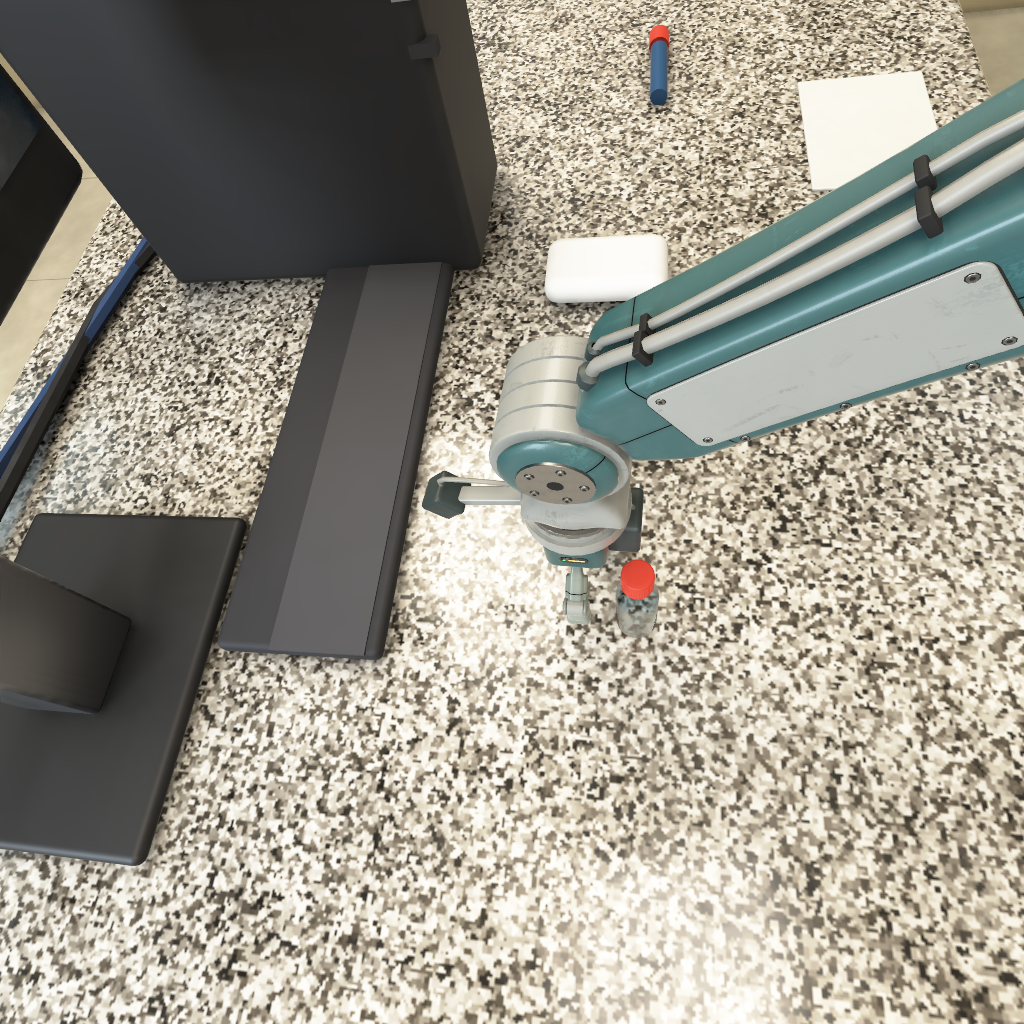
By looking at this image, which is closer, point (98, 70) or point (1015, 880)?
point (1015, 880)

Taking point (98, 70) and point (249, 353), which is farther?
point (249, 353)

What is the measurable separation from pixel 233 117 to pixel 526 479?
1.566 ft

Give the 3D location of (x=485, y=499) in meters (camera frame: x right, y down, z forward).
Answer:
(-0.017, -0.008, 0.442)

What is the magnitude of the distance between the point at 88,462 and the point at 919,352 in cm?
72.2

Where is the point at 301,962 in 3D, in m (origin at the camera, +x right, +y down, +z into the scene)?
(-0.140, 0.300, 0.451)

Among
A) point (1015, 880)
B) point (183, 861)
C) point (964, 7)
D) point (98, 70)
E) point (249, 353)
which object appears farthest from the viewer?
point (964, 7)

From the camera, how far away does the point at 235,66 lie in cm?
54.1

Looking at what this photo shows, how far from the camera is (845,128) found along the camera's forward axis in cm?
72.4

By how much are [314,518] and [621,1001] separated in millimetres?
415

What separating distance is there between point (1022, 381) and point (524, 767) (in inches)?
20.21

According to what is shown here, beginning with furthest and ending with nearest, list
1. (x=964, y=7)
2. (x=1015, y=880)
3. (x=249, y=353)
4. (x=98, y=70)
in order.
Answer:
(x=964, y=7), (x=249, y=353), (x=98, y=70), (x=1015, y=880)

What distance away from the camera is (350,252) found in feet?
2.311

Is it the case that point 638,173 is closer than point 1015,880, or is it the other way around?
point 1015,880

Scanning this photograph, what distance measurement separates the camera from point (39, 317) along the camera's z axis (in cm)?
213.1

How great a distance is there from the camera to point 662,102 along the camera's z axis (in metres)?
0.792

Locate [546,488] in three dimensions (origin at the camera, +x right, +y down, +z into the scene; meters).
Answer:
(0.017, -0.012, 0.338)

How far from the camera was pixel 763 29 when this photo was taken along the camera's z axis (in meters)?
0.830

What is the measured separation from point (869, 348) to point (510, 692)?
36.1 cm

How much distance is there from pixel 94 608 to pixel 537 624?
1.135 ft

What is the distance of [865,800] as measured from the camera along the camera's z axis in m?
0.443

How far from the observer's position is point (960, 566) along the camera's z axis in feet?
1.645

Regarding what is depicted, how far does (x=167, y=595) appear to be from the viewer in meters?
0.578
